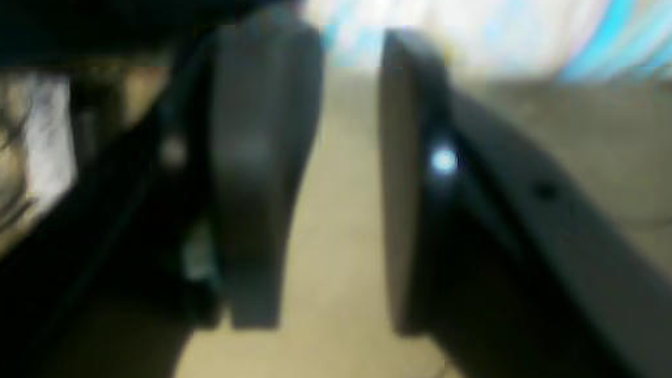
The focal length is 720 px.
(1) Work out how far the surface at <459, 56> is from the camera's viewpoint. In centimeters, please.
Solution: Roughly 15.6 cm.
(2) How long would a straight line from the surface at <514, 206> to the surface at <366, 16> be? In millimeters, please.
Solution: That's roughly 85 mm.
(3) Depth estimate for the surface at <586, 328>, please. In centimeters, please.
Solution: The camera is 6.3 cm from the surface at <586, 328>.
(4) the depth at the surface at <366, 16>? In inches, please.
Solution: Around 6.0 in.
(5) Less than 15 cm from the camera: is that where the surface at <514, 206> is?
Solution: Yep
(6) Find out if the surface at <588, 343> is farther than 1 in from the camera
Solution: Yep
